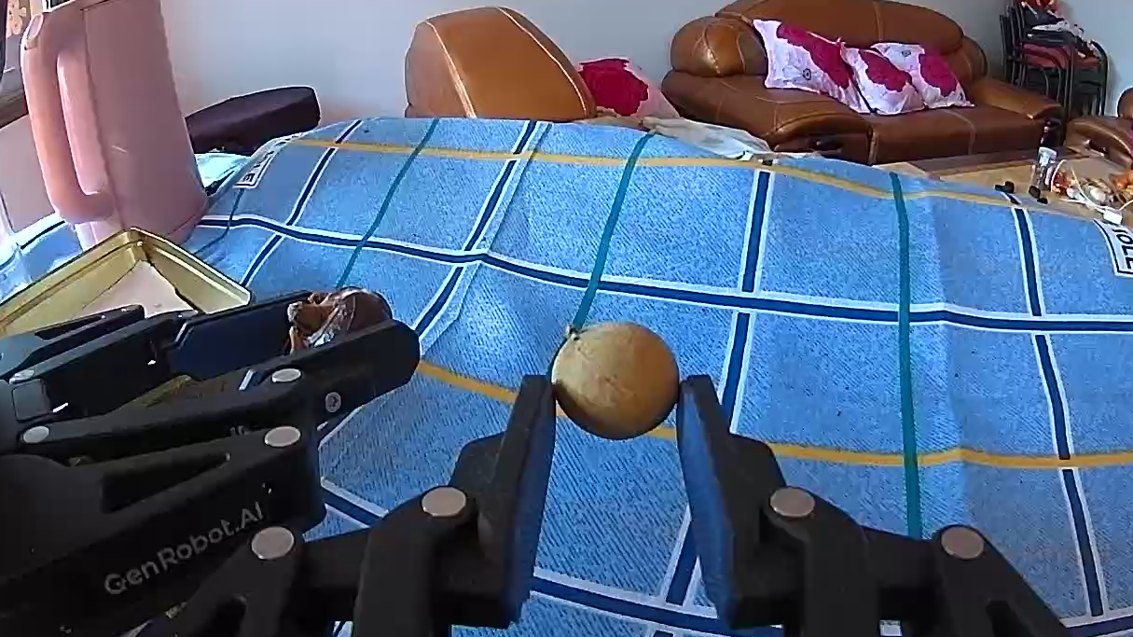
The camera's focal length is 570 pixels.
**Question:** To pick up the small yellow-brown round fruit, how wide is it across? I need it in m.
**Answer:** I'd estimate 0.027 m.

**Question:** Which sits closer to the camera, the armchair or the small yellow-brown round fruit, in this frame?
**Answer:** It looks like the small yellow-brown round fruit is nearer.

